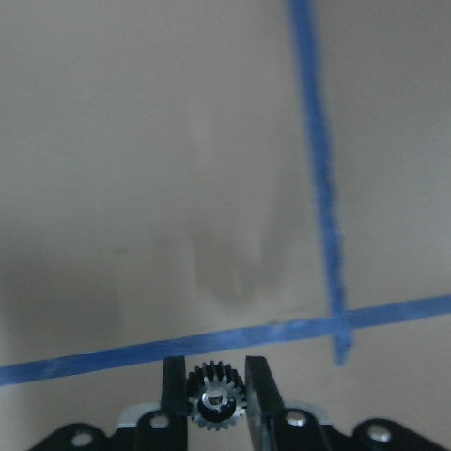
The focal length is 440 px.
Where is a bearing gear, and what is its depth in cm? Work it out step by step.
Pixel: (214, 385)
Opposite edges: (212, 362), (220, 428)
Size in the image = √((220 - 212)² + (428 - 362)²) = 66 px
Physical size ≈ 2.2 cm
Depth = focal length × physical size / size in the image = 440 × 2.2 / 66 = 14.7 cm
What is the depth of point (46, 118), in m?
0.170
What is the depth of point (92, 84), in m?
0.168
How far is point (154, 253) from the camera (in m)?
0.182
